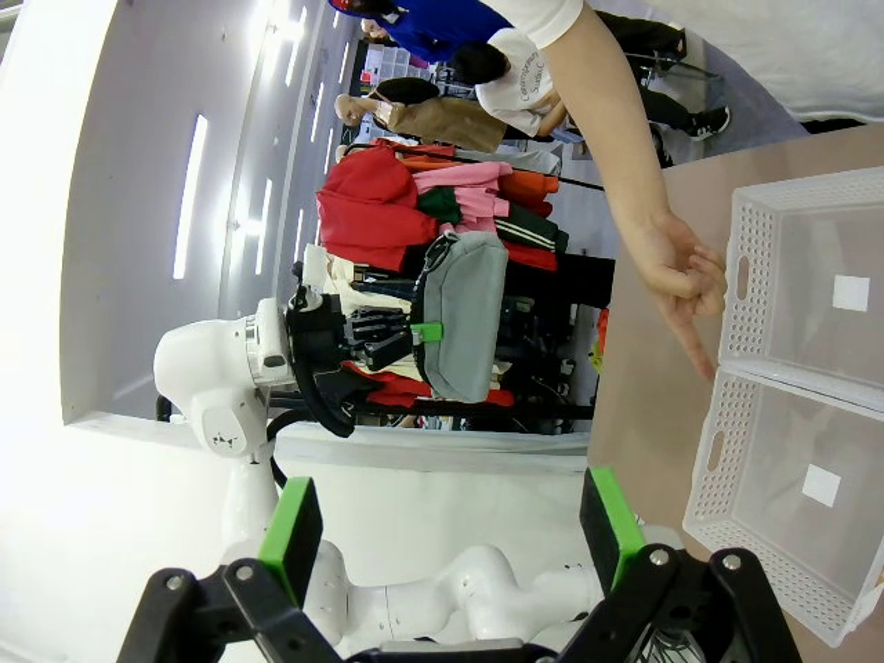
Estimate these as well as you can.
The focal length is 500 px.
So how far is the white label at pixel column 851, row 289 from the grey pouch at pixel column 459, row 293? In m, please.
Roughly 0.451 m.
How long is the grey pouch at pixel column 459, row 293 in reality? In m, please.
Roughly 0.209 m.
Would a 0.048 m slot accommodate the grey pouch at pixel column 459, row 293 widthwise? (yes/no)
No.
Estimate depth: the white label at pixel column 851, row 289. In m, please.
Roughly 0.404 m.
